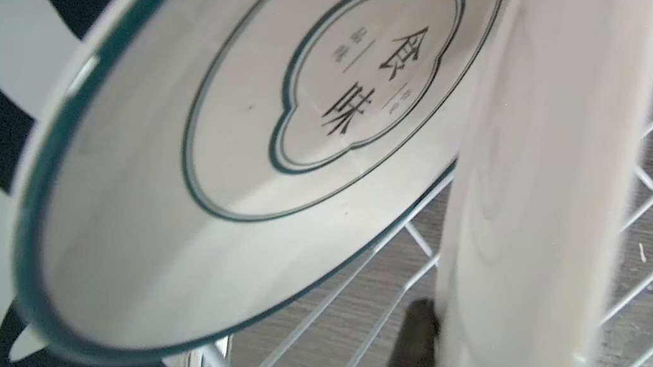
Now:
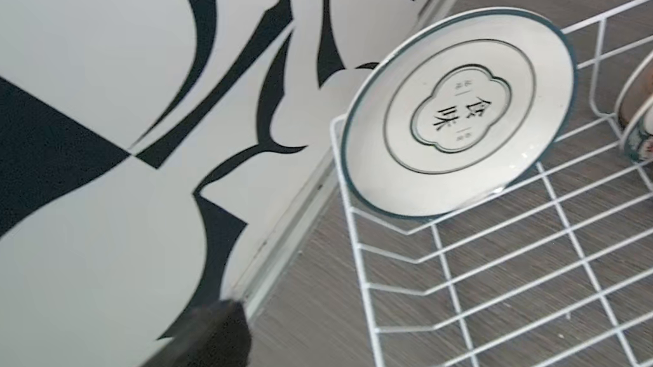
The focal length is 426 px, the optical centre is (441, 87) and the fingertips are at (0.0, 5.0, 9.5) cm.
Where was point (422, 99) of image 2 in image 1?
[271, 126]
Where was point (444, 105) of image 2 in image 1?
[331, 99]
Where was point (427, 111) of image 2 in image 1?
[299, 129]
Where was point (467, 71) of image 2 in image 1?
[346, 16]
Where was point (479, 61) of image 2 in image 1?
out of view
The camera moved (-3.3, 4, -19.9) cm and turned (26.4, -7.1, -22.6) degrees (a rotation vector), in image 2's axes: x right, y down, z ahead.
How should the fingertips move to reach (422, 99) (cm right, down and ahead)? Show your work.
Match in image 1: (271, 126)
Lens distortion: small
With the camera's turn undone = (271, 126) rotated by (-26.4, 7.1, 22.6) degrees = (270, 267)
Parallax in y = 267 - 99 = 168 px
Pixels from centre = 267 - 87 = 180 px
Depth = (focal length * move down - pixels from centre * move ahead) / parallax = (426 * 4 - 180 * (-19.9)) / 168 = (1704 - (-3582)) / 168 = 5286 / 168 = 31.5 cm
Right of the camera = (x - centre x) * depth / focal length = (422 - 441) * 31.5 / 426 = -1.4 cm
Down from the camera = (y - centre y) * depth / focal length = (99 - 87) * 31.5 / 426 = 0.9 cm
From the fingertips = (right, down, depth) - fingertips = (-1.4, 0.9, 31.5) - (0.0, 5.0, 9.5) = (-1.4, -4.1, 22.0) cm
Would the fingertips close on that exact spot? no
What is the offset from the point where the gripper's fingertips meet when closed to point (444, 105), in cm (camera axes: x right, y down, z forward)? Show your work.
Match in image 1: (331, 99)
Lens distortion: small
With the camera's turn undone = (331, 99) rotated by (-26.4, 7.1, 22.6) degrees = (340, 266)
Parallax in y = 266 - 105 = 161 px
Pixels from centre = 266 - 87 = 179 px
Depth = (focal length * move down - pixels from centre * move ahead) / parallax = (426 * 4 - 179 * (-19.9)) / 161 = (1704 - (-3562.1)) / 161 = 5266.1 / 161 = 32.7 cm
Right of the camera = (x - centre x) * depth / focal length = (444 - 441) * 32.7 / 426 = 0.2 cm
Down from the camera = (y - centre y) * depth / focal length = (105 - 87) * 32.7 / 426 = 1.4 cm
From the fingertips = (right, down, depth) - fingertips = (0.2, 1.4, 32.7) - (0.0, 5.0, 9.5) = (0.2, -3.6, 23.2) cm
Would the fingertips close on that exact spot? no
